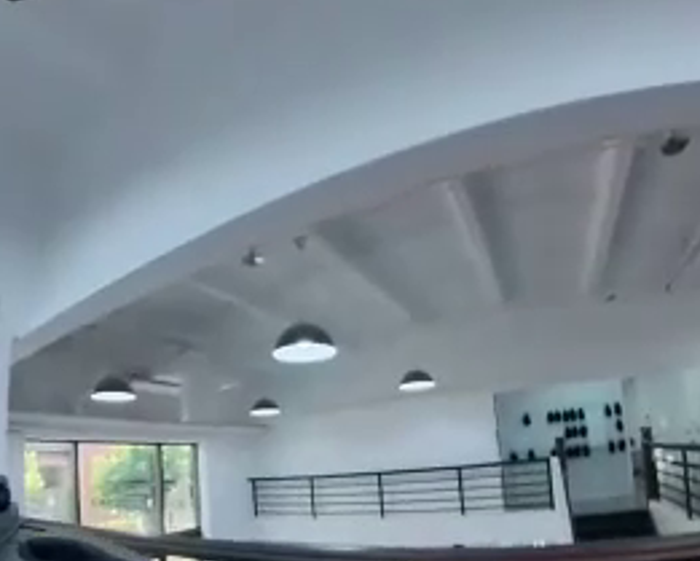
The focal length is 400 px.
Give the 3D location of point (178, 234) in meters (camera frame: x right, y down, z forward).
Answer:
(-0.716, -0.210, 1.682)

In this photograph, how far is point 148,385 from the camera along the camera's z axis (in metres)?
4.646

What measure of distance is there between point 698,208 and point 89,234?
555.9 centimetres

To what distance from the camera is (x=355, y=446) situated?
21.509ft

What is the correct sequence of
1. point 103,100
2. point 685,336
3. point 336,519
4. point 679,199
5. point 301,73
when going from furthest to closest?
1. point 336,519
2. point 685,336
3. point 679,199
4. point 103,100
5. point 301,73

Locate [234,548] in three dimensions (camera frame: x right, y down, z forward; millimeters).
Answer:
(-403, 883, 1142)

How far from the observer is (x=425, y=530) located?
18.416 ft

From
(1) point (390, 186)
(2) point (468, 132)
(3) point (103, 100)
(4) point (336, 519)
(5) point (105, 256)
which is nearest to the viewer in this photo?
(2) point (468, 132)

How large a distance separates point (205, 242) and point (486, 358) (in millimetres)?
5434

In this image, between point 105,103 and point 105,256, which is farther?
point 105,103

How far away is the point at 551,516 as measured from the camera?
16.565 feet

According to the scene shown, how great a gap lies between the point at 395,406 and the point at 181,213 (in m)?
5.603

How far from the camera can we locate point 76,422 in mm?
4348

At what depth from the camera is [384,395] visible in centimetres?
648.0

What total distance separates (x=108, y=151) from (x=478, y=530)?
6.532 meters

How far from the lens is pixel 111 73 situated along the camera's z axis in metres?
2.337

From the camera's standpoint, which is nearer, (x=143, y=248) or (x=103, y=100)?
(x=143, y=248)

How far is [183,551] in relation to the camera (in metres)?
1.211

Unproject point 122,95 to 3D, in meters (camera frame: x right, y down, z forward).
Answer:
(-1.447, -1.255, 2.466)

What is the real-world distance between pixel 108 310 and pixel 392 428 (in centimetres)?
535.5

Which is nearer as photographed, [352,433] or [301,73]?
[301,73]

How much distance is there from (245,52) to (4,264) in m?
1.970

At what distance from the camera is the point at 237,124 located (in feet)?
5.709
